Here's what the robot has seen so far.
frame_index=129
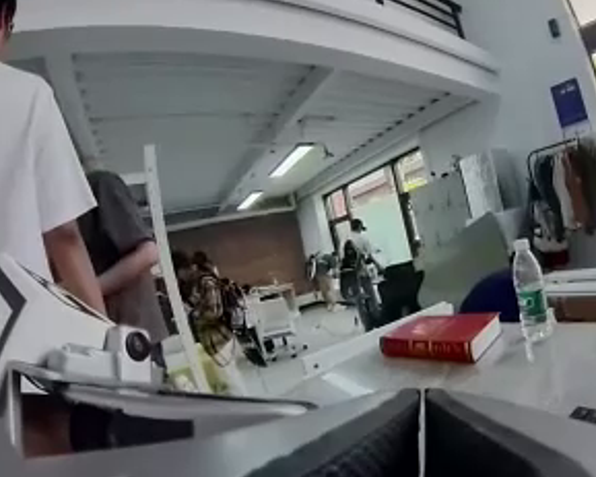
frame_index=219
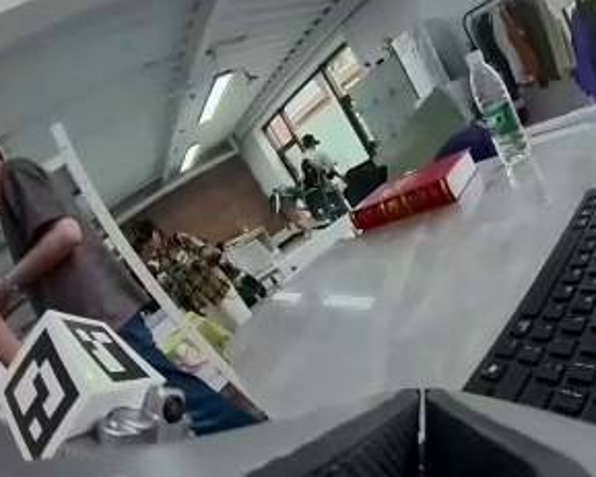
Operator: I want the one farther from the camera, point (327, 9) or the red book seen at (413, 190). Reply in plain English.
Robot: I'd go with point (327, 9).
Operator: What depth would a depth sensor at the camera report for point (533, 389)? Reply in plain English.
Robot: 0.12 m, roughly.
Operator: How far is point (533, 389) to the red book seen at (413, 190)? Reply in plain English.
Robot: Around 0.49 m.
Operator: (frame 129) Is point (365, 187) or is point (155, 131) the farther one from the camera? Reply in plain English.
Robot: My answer is point (365, 187).
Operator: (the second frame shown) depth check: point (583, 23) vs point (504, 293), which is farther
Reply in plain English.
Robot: That would be point (583, 23).
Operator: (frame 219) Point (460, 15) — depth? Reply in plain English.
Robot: It's roughly 2.36 m from the lens.
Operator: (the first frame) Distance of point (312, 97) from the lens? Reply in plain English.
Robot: I'd say 2.77 m.
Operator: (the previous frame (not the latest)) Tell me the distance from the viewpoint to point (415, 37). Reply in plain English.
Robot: Depth: 2.29 m.
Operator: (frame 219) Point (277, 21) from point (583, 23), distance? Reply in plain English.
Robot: 3.12 m or so.
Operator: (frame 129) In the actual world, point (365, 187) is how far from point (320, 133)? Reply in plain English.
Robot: Straight line: 1.60 m.
